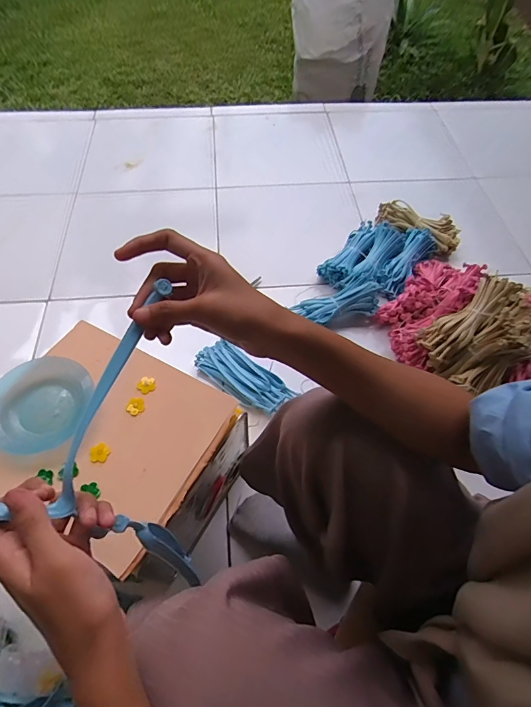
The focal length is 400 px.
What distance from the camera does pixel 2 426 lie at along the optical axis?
1.542 ft

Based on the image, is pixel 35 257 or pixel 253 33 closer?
pixel 35 257

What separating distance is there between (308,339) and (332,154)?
133.9 cm

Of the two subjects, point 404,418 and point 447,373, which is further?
point 447,373

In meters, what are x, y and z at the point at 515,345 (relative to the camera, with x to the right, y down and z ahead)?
(0.422, -0.013, 0.669)

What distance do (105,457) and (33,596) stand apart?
276 millimetres

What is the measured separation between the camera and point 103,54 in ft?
6.307

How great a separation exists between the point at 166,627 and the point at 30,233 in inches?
42.68

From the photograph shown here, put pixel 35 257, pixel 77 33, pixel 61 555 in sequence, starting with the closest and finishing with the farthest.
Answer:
pixel 61 555, pixel 35 257, pixel 77 33

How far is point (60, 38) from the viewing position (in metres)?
1.970

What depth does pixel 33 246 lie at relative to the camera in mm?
1061

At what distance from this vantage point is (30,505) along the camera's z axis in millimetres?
236

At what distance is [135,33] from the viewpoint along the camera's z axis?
2037 millimetres

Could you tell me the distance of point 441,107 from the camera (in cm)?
130.6

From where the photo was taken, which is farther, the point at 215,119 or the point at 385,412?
the point at 215,119

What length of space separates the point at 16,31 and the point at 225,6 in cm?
107.5

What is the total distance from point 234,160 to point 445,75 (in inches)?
47.81

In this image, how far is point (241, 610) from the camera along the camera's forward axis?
0.908ft

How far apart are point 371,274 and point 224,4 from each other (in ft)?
7.227

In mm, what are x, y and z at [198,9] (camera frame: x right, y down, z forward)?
(-369, -1884, 2167)

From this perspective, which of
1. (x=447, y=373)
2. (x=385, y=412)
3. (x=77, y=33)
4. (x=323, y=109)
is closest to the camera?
(x=385, y=412)

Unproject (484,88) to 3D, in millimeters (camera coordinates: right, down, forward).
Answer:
(973, -1179, 1760)

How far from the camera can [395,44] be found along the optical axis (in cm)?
179.4
